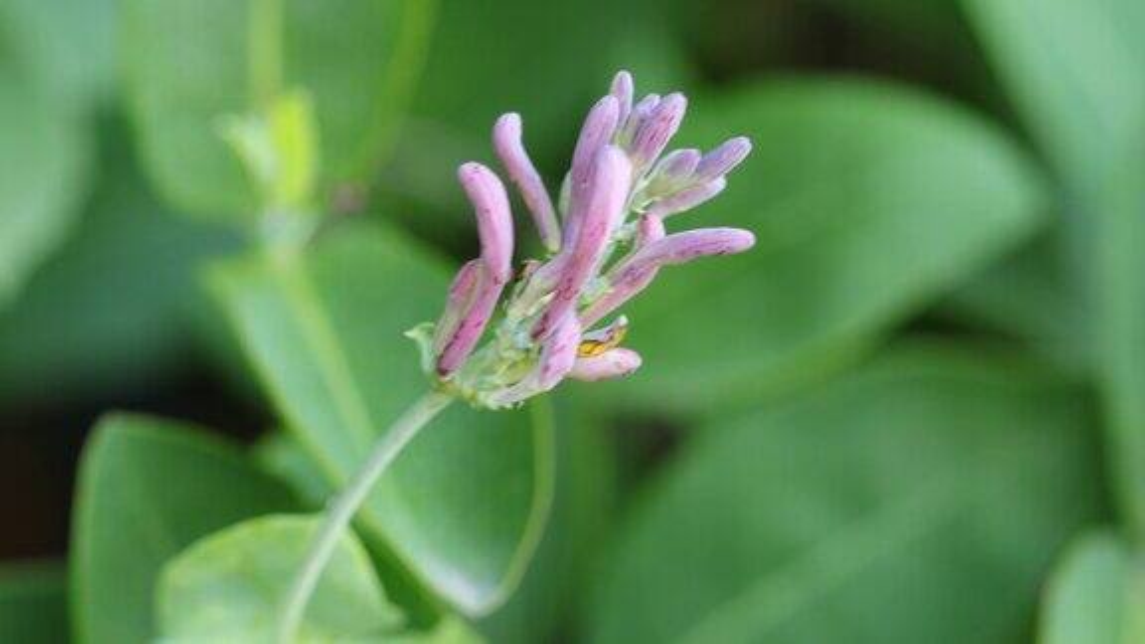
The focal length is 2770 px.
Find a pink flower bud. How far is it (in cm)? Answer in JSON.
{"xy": [486, 267], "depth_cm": 16.3}
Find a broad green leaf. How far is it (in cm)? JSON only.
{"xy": [827, 235], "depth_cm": 25.5}
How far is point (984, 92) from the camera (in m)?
0.315
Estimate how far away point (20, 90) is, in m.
0.265
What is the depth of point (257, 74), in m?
0.230
